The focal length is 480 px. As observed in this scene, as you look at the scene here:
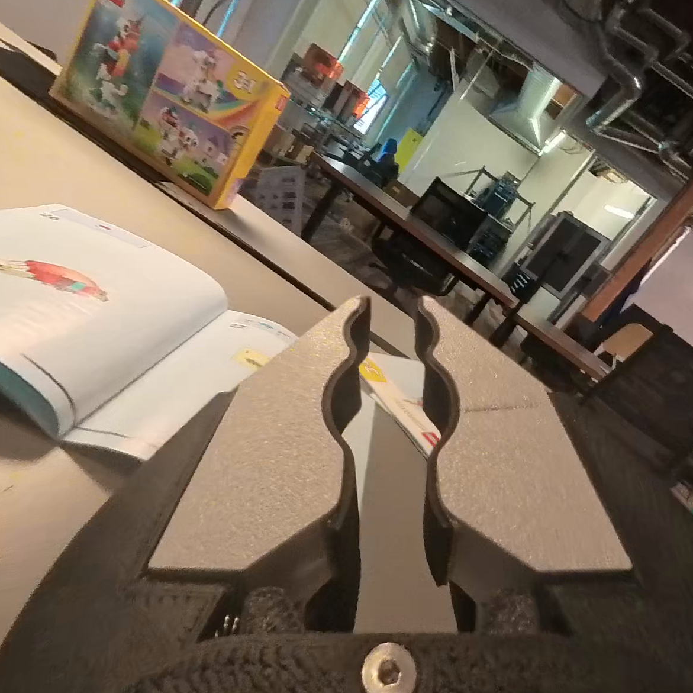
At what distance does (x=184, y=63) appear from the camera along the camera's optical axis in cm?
47.9

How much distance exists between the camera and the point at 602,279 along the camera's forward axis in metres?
4.50

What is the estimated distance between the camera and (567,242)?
193.6 centimetres

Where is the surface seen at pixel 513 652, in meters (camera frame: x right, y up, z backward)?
(0.019, -0.033, -0.050)

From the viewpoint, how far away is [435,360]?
103 mm

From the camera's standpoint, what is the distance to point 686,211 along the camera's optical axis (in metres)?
4.27

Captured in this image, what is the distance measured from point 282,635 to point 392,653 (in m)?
0.01

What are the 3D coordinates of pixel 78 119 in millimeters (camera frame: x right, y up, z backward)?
(-263, 229, -511)

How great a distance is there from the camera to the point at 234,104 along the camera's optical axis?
0.48 m

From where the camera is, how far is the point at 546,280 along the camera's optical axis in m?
1.98

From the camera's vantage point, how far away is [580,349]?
2450 millimetres

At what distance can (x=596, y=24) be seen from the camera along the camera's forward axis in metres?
3.91

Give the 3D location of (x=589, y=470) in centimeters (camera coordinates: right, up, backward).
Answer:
(4.1, -2.0, -7.4)
